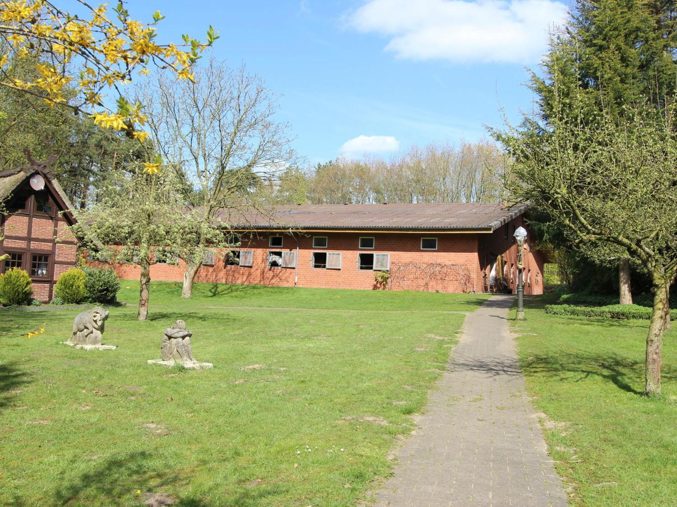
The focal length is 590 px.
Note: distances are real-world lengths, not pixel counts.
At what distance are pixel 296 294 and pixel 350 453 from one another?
79.3 ft

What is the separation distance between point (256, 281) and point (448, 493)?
29954 mm

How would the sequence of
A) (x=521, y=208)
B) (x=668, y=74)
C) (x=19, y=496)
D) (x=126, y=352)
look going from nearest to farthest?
(x=19, y=496) < (x=126, y=352) < (x=668, y=74) < (x=521, y=208)

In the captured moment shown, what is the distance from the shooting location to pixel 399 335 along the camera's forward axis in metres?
15.1

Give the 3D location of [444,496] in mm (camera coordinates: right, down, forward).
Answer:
(883, 2015, 4859)

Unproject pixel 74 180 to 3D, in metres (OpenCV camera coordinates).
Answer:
(-23.35, -6.48, 51.78)

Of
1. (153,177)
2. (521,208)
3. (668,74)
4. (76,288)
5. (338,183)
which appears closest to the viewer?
(153,177)

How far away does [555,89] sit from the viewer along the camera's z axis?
9906 millimetres

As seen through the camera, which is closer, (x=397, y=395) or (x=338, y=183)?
(x=397, y=395)

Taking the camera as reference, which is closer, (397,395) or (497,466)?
(497,466)

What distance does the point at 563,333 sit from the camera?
16.1 meters

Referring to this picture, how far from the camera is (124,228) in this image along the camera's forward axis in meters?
16.0

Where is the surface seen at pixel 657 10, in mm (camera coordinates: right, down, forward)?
(12186, -9290, 22375)

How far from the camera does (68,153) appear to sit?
5116cm

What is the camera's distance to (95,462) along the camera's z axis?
5219mm

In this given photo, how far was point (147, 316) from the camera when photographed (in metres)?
18.0

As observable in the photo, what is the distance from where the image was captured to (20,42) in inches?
234

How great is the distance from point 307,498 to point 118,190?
14.6 m

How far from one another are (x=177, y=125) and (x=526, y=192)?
24.1 meters

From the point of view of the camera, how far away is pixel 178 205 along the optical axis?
17.6m

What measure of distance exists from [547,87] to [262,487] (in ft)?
56.2

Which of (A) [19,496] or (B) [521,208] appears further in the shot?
(B) [521,208]

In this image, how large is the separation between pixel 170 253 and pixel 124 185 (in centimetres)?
252
